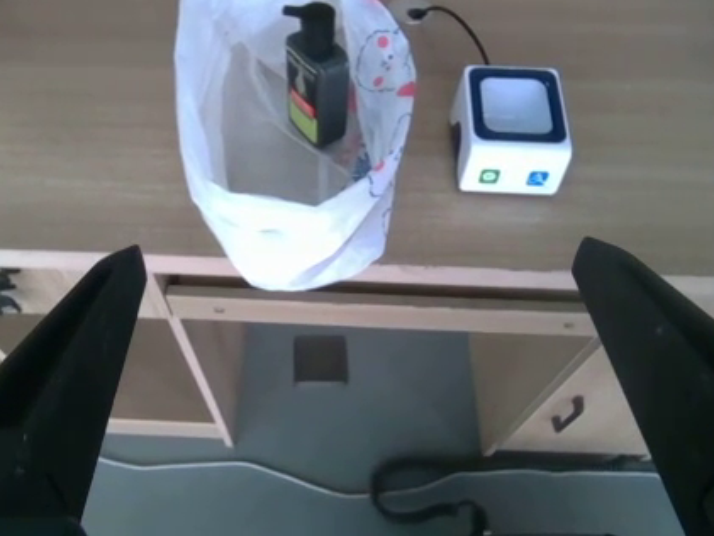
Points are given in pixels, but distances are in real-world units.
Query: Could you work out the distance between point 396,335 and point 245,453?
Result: 424 mm.
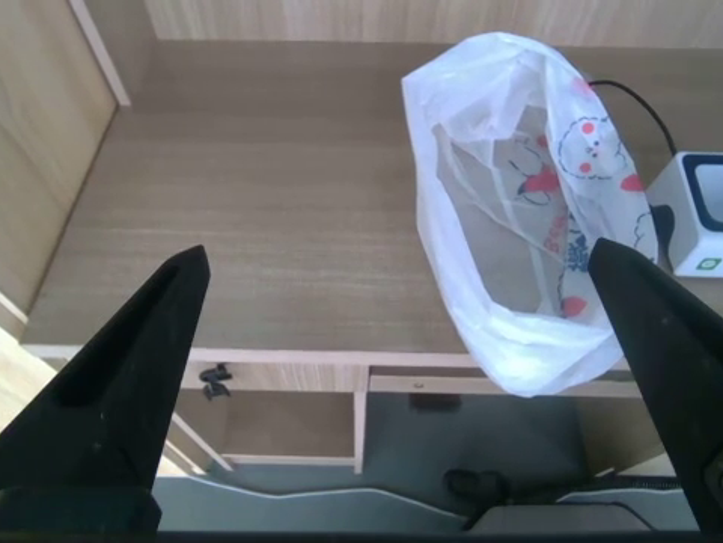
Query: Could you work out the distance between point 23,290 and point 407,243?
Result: 371 mm.
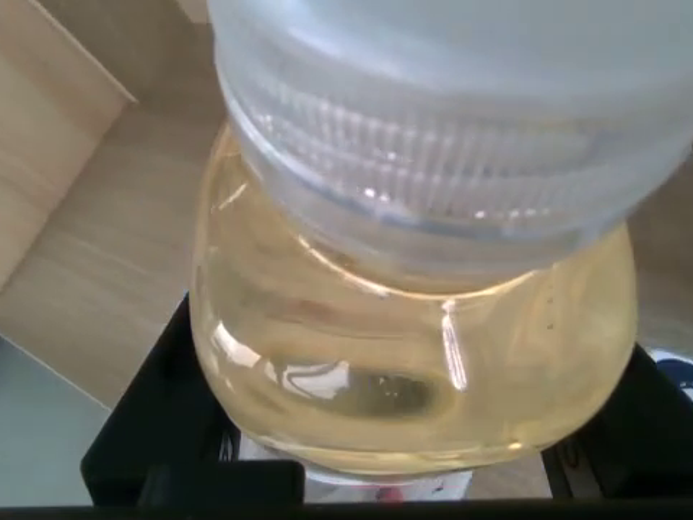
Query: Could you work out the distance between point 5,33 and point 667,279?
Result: 655 mm.
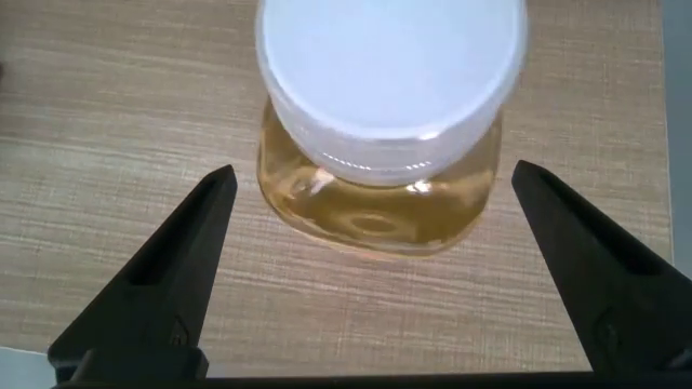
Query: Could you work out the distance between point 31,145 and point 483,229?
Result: 323 mm.
